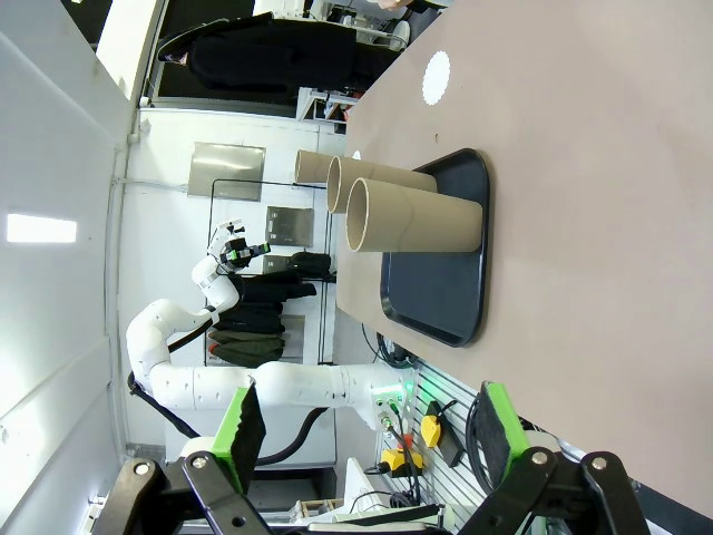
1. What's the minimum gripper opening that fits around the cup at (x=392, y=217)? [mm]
Maybe 71 mm.
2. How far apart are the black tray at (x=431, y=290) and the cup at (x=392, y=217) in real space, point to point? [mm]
215 mm
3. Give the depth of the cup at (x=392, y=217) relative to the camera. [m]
0.432 m from the camera.
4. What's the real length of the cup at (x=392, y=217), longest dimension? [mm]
About 168 mm.
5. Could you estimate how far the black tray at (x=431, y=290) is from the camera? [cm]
It's 61.5 cm away.
